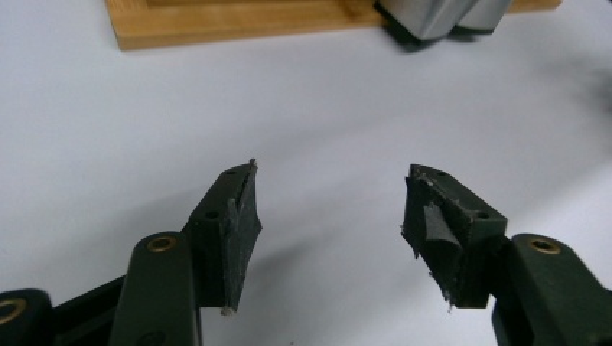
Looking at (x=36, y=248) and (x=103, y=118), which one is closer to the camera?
(x=36, y=248)

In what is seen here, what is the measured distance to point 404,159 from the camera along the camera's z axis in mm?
192

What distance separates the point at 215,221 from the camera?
69mm

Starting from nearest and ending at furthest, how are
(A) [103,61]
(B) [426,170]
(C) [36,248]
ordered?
(B) [426,170]
(C) [36,248]
(A) [103,61]

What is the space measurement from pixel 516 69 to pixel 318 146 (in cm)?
22.6

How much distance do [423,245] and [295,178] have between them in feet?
0.283

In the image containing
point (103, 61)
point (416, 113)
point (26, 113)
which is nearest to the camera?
point (26, 113)

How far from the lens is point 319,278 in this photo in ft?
0.470

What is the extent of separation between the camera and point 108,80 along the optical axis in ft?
0.514

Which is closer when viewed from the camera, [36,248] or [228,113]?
[36,248]

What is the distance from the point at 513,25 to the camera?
323mm

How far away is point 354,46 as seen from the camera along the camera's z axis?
8.97 inches

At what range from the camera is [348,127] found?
0.625 ft

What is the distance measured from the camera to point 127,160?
0.142 m

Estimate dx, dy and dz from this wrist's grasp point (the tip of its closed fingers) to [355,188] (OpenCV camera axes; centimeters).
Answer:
(1.8, 0.1, 5.8)

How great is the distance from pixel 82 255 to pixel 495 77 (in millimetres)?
310

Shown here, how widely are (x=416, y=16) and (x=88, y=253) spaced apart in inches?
9.37

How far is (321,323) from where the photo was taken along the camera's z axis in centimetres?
13.5

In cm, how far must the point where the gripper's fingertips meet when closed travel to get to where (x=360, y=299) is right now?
6.1

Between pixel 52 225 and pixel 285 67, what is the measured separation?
0.474 feet

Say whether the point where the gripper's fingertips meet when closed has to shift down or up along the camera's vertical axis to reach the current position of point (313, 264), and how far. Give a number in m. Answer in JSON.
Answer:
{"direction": "down", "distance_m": 0.035}

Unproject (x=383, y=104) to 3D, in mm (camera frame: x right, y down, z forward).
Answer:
(51, -46, 209)

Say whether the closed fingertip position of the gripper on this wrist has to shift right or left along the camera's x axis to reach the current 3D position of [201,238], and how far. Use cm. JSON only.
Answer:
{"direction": "left", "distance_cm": 3.3}

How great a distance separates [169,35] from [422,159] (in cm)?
16.4

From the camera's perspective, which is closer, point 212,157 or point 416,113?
point 212,157

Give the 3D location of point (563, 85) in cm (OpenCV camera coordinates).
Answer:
(24.4, -8.3, 29.5)

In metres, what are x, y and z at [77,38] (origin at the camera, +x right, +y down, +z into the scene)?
(-0.120, -0.071, 0.162)
